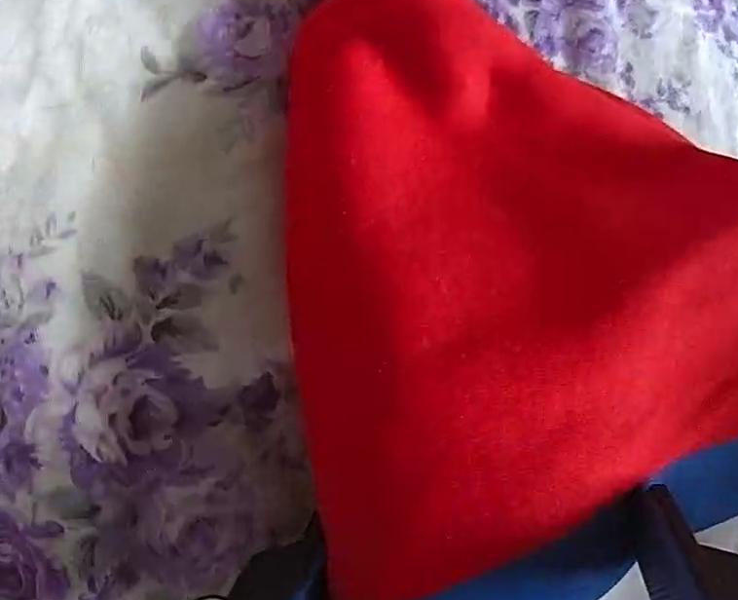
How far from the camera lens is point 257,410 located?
4.27 inches

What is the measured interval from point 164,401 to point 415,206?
56 millimetres

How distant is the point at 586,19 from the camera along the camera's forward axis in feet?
0.502

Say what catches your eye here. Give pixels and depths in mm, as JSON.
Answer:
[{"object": "folded red pants", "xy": [548, 298], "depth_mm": 98}, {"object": "floral bedspread", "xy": [13, 201], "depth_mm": 92}]

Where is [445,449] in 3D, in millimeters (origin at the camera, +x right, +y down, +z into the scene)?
(11, 23, 89)

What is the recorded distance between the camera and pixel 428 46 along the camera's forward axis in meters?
0.108

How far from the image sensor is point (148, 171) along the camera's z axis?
0.104 m

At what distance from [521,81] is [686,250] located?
4.8 cm

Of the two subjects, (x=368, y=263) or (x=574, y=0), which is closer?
(x=368, y=263)

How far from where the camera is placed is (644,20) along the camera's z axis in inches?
6.43

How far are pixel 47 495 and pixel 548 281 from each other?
0.096 meters

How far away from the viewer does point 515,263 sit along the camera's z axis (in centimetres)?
10.0

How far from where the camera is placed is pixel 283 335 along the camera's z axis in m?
0.112

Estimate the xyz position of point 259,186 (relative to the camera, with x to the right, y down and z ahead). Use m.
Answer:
(-0.022, -0.022, 0.113)

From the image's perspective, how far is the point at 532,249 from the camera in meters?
0.102

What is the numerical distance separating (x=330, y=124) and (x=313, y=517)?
0.071 m

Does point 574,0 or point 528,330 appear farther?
point 574,0
